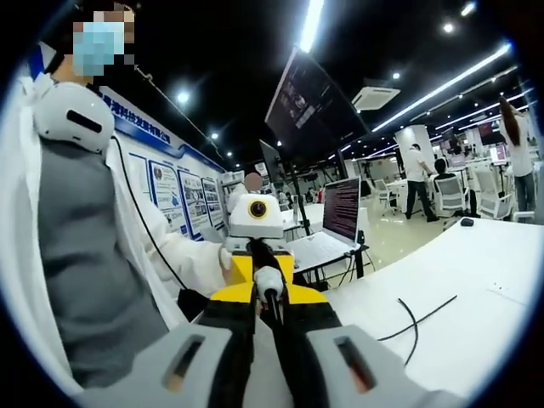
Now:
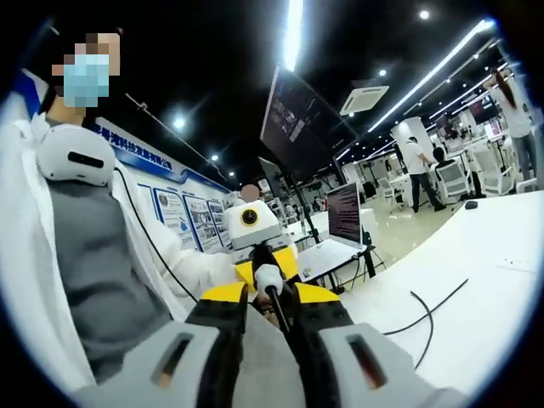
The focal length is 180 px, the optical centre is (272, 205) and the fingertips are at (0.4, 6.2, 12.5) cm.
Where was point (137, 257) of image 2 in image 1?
[123, 230]
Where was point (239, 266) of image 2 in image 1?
[236, 257]
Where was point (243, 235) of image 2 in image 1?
[245, 224]
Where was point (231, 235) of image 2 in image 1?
[231, 220]
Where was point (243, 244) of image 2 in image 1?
[241, 233]
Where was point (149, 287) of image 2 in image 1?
[132, 264]
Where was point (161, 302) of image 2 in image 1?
[144, 281]
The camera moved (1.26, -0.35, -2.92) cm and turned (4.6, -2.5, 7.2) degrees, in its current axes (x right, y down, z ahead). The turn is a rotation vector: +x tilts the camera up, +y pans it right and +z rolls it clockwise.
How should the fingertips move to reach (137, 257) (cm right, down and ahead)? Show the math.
In image 1: (123, 230)
Lens distortion: too large to triangulate
Depth ≈ 22.3 cm
Right of the camera ≈ -21.9 cm
Down from the camera ≈ 8.4 cm
From the fingertips = (right, down, depth) − fingertips = (-21.9, 8.4, 22.3) − (0.4, 6.2, 12.5) = (-22.3, 2.2, 9.8) cm
Between the fingers? no
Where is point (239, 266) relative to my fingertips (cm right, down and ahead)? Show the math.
In image 1: (236, 257)
Lens distortion: too large to triangulate
Depth ≈ 17.5 cm
Right of the camera ≈ -3.4 cm
Down from the camera ≈ 6.2 cm
From the fingertips = (right, down, depth) − fingertips = (-3.4, 6.2, 17.5) − (0.4, 6.2, 12.5) = (-3.8, 0.0, 5.0) cm
Between the fingers? no
